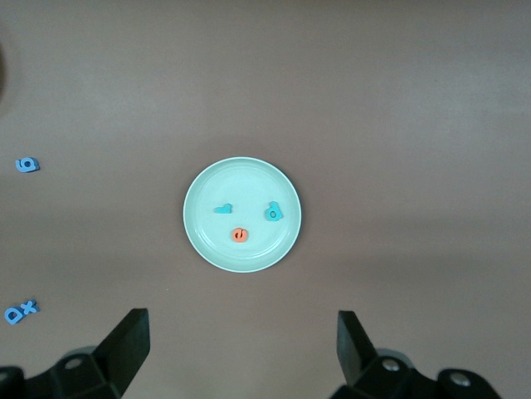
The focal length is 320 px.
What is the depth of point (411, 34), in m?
0.51
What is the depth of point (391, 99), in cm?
52.7
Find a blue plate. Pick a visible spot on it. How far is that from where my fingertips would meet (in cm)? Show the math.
Where the fingertips would meet: pixel (246, 317), depth ≈ 16.4 cm
Blue plate: pixel (242, 216), depth ≈ 56.1 cm
Forward = object depth − fingertip depth = 56.1 − 16.4 = 39.7 cm
Right of the fingertips ≈ -3.3 cm
Down from the fingertips ≈ -3.2 cm
Total distance = √(forward² + right² + down²) = √(39.7² + (-3.3)² + (-3.2)²) = 40.0 cm
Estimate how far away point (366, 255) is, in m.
0.57
